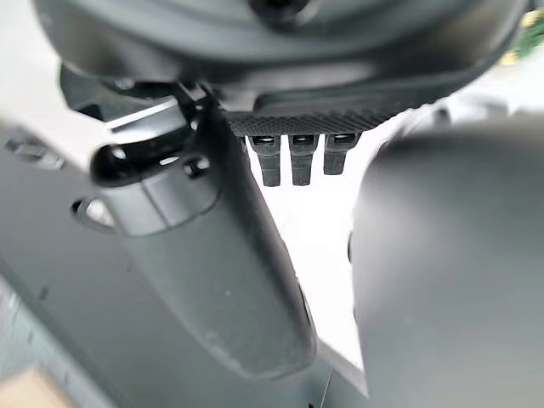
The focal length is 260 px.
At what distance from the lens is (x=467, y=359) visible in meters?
0.065

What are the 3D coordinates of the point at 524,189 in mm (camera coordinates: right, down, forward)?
(82, -7, 81)

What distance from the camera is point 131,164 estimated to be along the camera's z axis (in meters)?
0.059

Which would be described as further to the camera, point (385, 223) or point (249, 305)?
point (385, 223)

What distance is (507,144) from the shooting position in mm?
96

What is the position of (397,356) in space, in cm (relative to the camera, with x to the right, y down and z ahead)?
(3.9, 4.4, 7.7)

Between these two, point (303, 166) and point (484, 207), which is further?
point (303, 166)

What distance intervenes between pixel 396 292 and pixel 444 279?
0.60 inches

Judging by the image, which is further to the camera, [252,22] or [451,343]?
[451,343]

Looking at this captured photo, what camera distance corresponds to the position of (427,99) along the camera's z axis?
67 millimetres

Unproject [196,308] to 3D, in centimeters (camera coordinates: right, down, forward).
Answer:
(-1.9, 2.6, 6.8)

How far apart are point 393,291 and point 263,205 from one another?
0.181 ft

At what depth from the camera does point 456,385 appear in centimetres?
6.5

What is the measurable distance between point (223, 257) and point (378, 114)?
2.38 inches

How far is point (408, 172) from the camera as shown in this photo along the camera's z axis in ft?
0.377

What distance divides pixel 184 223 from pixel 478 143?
0.118 meters

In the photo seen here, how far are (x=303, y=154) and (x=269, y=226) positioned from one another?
7.2 cm

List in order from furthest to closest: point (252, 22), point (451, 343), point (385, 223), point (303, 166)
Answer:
point (303, 166), point (385, 223), point (451, 343), point (252, 22)

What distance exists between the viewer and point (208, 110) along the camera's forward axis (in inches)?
2.41

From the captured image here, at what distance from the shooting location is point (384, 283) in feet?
0.302

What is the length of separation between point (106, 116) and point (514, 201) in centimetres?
11.8

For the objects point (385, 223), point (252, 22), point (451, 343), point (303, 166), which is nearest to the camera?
point (252, 22)

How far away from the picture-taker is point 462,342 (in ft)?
0.221
